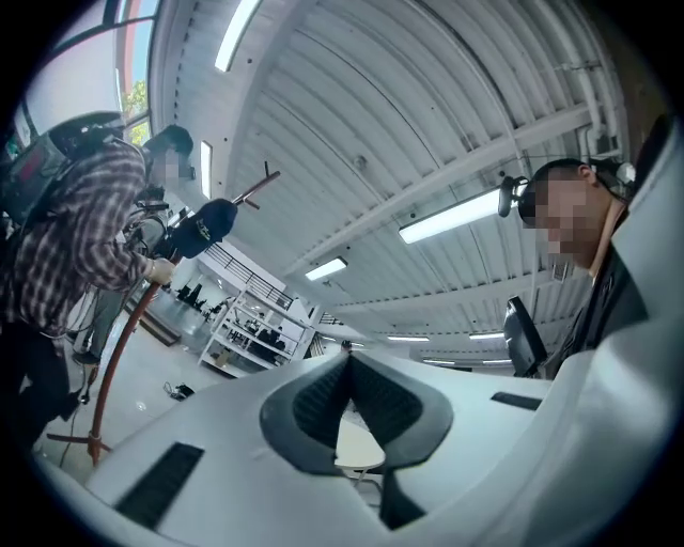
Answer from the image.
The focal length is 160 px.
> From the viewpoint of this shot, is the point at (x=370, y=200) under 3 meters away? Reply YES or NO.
YES.
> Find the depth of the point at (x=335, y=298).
Roughly 4.62 meters.
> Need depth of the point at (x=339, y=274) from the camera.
The point at (x=339, y=274) sits about 3.42 meters away.
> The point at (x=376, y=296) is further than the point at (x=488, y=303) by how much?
Roughly 1.23 meters farther from the camera.
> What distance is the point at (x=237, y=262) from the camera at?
The point at (x=237, y=262) sits about 8.38 meters away.
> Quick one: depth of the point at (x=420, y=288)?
About 2.83 meters from the camera.
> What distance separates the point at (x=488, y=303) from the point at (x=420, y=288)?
Estimated: 1.40 meters.
